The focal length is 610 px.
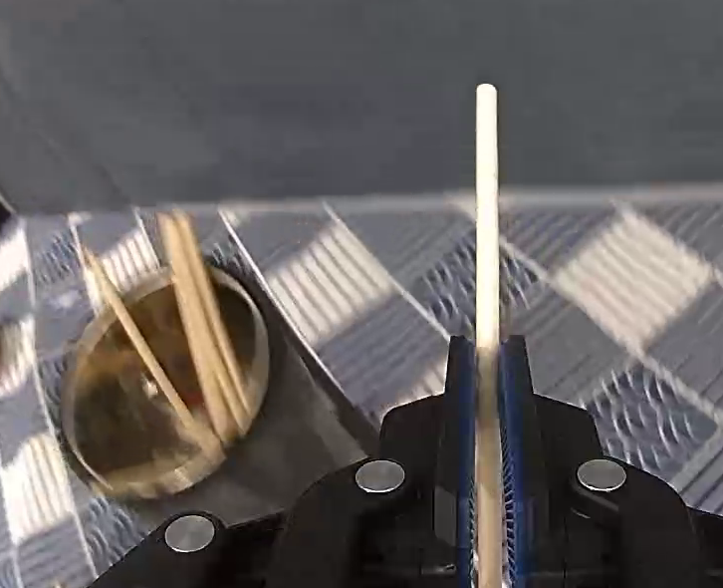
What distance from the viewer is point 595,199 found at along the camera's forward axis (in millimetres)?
396

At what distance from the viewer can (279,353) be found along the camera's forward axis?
222 millimetres

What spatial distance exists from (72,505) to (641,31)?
0.49 metres

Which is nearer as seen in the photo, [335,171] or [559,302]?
[559,302]

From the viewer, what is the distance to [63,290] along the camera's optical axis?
541 mm

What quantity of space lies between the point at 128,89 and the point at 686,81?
0.39 m

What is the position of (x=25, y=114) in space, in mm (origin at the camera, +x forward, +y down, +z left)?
(494, -151, 323)

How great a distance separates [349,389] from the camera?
38.6cm

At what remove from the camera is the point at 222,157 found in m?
0.47

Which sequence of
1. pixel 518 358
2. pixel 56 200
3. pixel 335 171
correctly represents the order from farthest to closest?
pixel 56 200
pixel 335 171
pixel 518 358

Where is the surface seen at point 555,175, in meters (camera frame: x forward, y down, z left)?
(0.394, -0.079, -0.131)

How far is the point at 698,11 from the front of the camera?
10.16 inches

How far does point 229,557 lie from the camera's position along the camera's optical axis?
0.243 feet

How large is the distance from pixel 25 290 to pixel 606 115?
56.3 cm

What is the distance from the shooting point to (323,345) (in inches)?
16.22

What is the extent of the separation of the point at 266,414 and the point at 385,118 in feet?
0.80

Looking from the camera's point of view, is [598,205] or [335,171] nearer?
[598,205]
